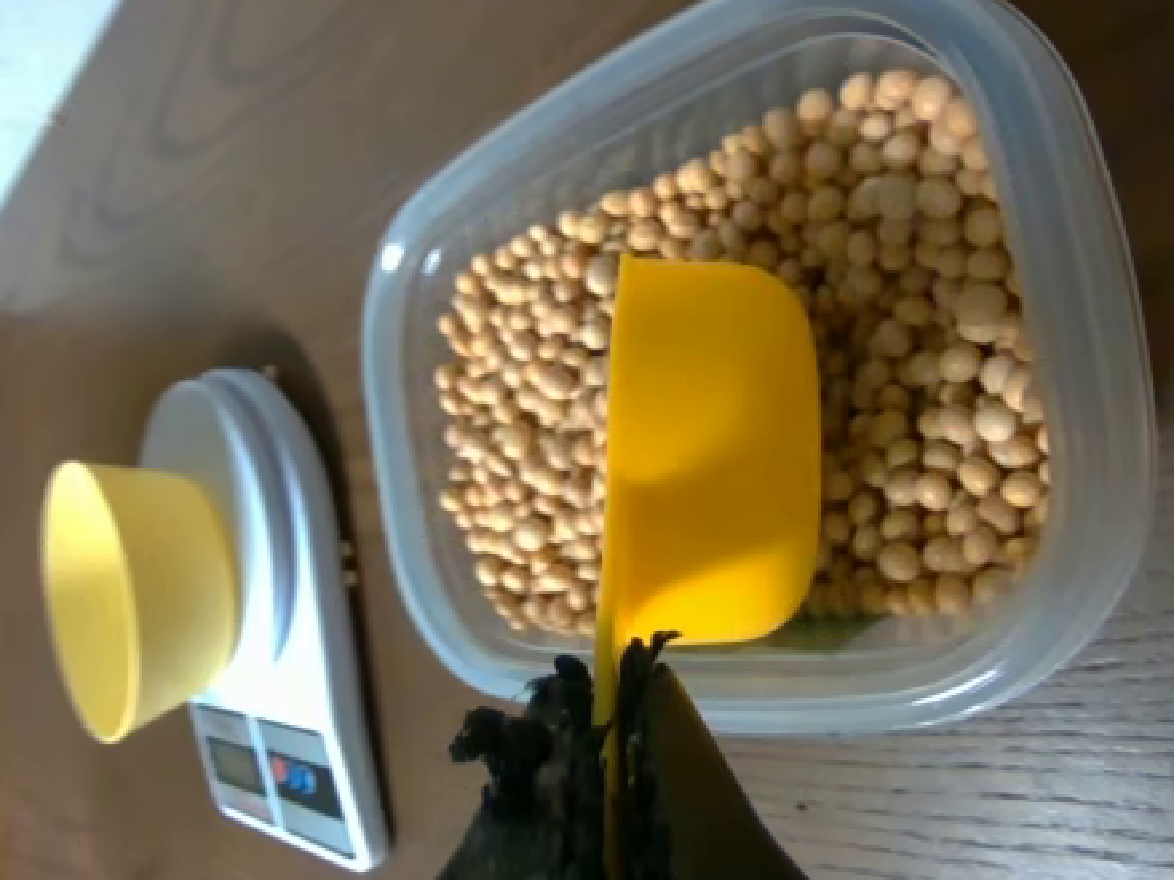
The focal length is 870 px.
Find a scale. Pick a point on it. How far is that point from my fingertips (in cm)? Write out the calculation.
Where the fingertips would meet: at (581, 749), depth ≈ 9.5 cm
Scale: at (279, 715), depth ≈ 38.2 cm
Ahead = object depth − fingertip depth = 38.2 − 9.5 = 28.7 cm
Right of the fingertips ≈ -13.4 cm
Down from the fingertips ≈ 9.1 cm
Total distance = √(ahead² + right² + down²) = √(28.7² + (-13.4)² + 9.1²) = 33.0 cm
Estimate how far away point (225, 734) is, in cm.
43.0
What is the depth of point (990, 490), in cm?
13.9
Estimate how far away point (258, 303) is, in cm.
41.7
